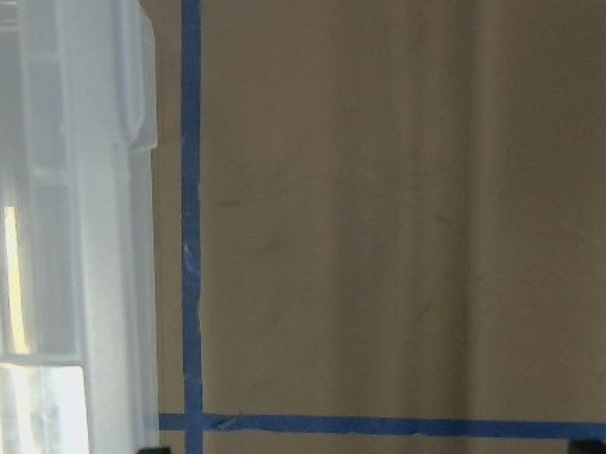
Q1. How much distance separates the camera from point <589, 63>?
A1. Approx. 31.9 centimeters.

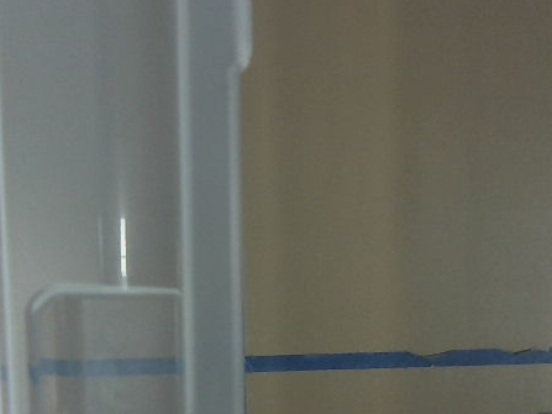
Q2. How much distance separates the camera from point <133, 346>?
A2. Approx. 33.8 centimeters.

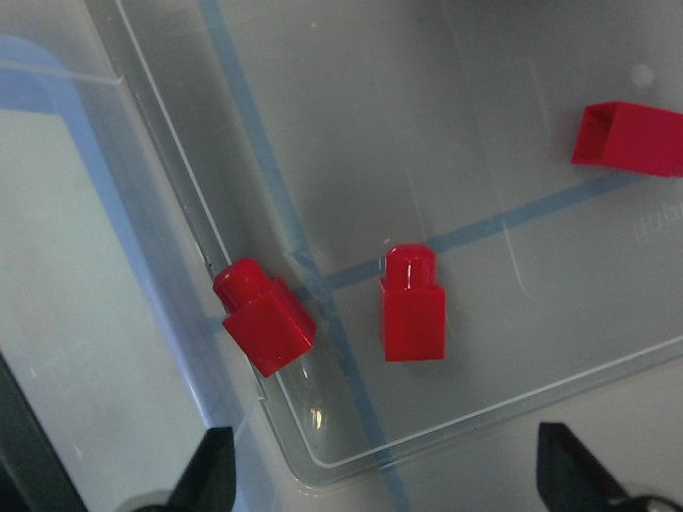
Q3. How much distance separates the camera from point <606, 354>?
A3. Approx. 32.7 centimeters.

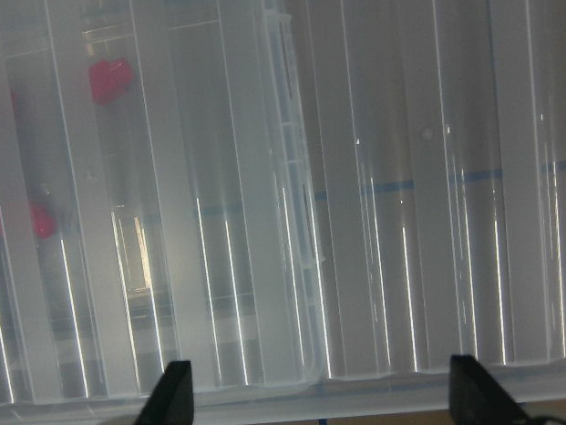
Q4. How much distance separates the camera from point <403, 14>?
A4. Approx. 45.7 centimeters.

